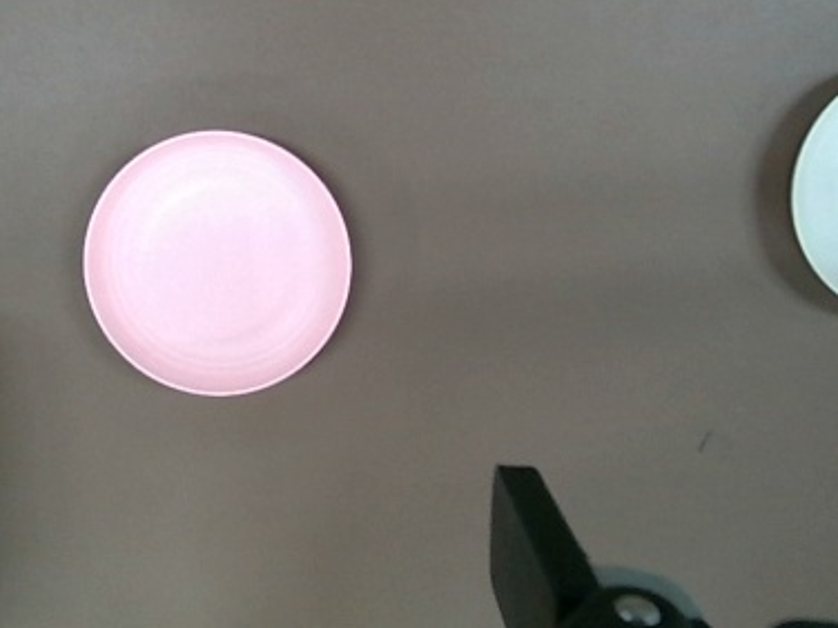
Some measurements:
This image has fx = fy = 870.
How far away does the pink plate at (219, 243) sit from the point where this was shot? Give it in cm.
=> approx. 66.3 centimeters
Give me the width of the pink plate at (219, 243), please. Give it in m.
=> approx. 0.200 meters
